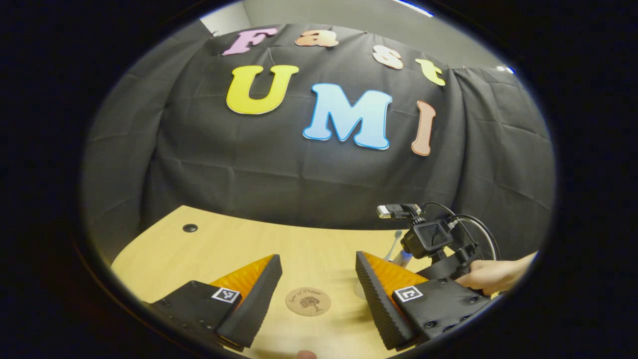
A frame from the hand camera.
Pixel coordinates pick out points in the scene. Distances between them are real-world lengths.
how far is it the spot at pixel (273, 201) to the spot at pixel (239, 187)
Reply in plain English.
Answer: I get 18.4 cm.
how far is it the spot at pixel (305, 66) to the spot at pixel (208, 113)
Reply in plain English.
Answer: I get 57.9 cm.
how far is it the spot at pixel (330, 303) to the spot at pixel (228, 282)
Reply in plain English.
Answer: I get 30.2 cm.
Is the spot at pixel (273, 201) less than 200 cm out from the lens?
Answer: yes
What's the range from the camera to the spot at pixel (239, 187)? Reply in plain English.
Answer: Estimated at 70.3 cm.
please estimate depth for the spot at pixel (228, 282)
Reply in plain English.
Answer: Maybe 7.9 cm.
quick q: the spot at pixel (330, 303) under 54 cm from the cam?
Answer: yes
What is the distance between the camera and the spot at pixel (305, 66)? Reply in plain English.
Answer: 61.2 cm or so.
